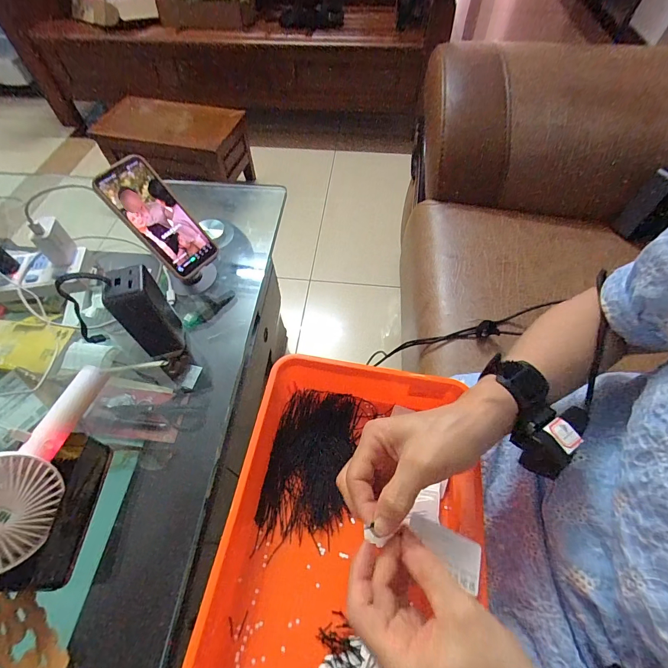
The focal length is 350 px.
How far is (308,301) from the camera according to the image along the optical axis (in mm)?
1346

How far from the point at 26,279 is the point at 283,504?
0.548 meters

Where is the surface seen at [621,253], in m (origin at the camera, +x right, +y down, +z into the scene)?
(0.602, -0.167, 0.742)

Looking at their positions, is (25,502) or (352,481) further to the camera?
(25,502)

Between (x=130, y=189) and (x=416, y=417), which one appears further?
(x=130, y=189)

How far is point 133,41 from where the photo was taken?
208.5 centimetres

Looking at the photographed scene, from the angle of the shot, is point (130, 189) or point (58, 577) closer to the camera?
point (58, 577)

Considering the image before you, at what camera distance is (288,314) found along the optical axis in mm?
1381

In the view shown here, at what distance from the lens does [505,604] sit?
12.79 inches

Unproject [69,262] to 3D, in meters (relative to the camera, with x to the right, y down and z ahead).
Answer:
(-0.437, -0.117, 0.576)

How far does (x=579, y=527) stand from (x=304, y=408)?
0.922 ft

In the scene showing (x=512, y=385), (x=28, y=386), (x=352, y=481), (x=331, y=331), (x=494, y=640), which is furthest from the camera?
(x=331, y=331)

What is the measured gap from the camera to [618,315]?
0.307m

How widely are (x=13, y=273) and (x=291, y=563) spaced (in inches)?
24.69

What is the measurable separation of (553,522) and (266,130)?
1.911m

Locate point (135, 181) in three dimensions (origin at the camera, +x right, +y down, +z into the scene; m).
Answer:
(-0.279, -0.213, 0.493)

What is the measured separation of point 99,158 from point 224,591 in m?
1.771

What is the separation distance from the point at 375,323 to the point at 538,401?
3.815 feet

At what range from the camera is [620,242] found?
76.8 cm

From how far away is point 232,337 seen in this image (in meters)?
0.744

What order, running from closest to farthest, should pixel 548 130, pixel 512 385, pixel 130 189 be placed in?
pixel 512 385
pixel 130 189
pixel 548 130

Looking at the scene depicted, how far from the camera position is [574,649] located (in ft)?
0.928

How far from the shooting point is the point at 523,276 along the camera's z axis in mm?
683
